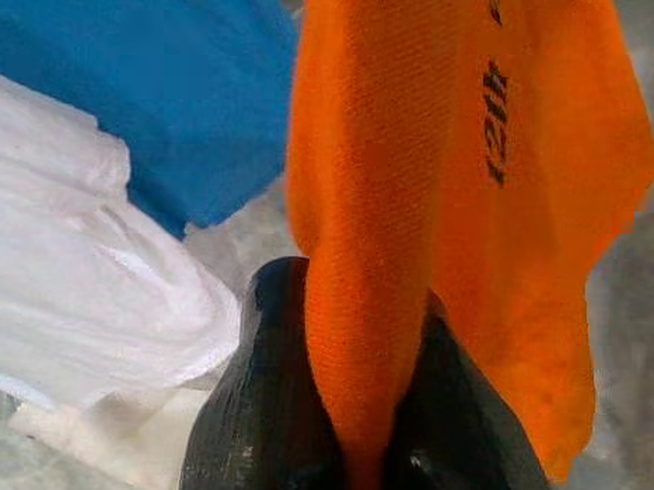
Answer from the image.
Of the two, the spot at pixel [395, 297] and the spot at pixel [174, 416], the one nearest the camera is the spot at pixel [395, 297].
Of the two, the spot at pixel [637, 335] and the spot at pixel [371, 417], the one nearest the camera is the spot at pixel [371, 417].
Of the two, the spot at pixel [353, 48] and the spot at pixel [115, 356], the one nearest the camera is the spot at pixel [353, 48].
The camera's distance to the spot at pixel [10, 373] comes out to 27 inches.
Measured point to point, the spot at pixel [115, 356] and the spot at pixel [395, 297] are 30 inches apart.
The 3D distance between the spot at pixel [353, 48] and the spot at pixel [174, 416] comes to 35 inches.
